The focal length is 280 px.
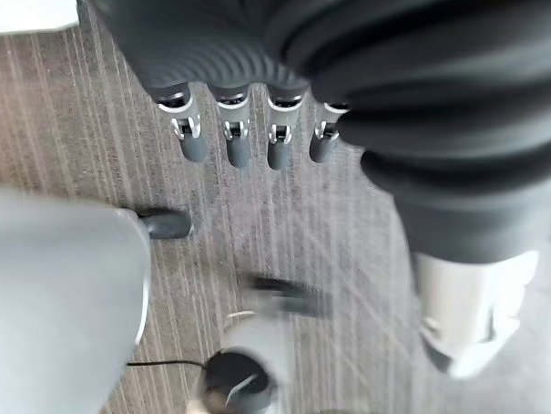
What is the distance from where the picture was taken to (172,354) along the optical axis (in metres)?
0.72

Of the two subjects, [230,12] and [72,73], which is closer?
[230,12]

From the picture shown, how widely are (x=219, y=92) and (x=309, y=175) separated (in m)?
0.56

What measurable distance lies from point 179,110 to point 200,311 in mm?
667

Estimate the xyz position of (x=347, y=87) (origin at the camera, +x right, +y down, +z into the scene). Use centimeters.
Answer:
(1.6, -2.7, 6.5)

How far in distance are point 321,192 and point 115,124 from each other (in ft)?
1.56

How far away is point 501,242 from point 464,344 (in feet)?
0.14

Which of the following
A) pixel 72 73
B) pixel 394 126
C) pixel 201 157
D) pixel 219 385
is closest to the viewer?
pixel 394 126

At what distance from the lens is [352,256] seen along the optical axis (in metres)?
0.73

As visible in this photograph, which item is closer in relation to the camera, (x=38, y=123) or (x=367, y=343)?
(x=38, y=123)

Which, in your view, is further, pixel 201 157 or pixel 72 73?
pixel 72 73

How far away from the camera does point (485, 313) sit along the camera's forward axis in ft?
0.25

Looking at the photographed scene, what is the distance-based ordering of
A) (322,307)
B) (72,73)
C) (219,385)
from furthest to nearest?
1. (322,307)
2. (72,73)
3. (219,385)

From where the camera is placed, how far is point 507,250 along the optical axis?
65 mm

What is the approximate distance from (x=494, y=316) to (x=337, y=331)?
2.514 feet

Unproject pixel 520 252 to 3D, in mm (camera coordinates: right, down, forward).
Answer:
(57, 11, 65)

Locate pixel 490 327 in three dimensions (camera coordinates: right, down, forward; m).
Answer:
(0.062, 0.035, 0.080)

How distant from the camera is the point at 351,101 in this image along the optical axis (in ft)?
0.23

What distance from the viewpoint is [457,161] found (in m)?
0.06

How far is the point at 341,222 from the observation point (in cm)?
70.4

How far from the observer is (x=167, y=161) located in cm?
65.1

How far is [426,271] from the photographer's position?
7.9 cm

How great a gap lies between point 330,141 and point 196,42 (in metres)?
0.12
